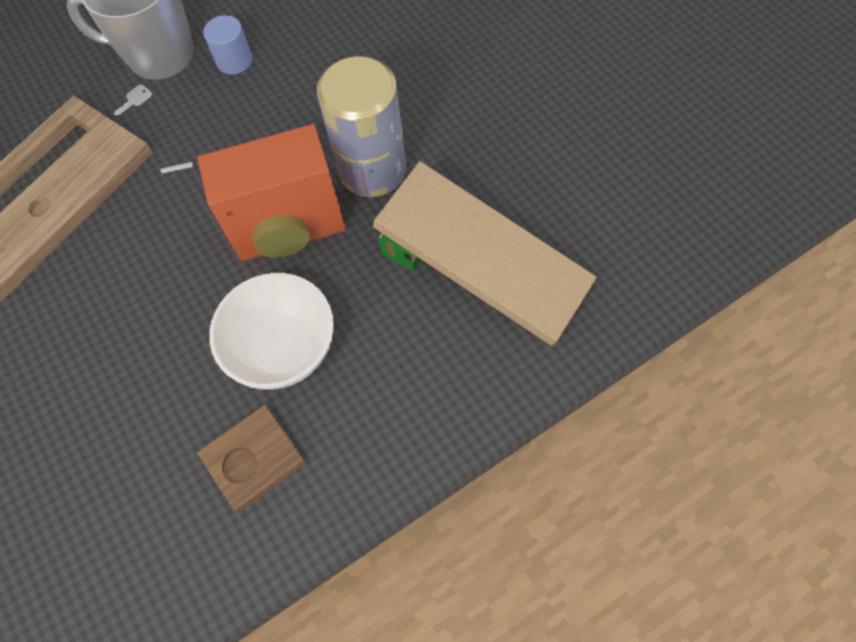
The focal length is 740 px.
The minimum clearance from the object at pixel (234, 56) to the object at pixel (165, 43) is 22 millimeters.
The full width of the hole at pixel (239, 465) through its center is 30 millimeters.
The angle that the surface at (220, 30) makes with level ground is 0 degrees.
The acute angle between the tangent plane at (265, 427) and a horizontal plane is 0 degrees.
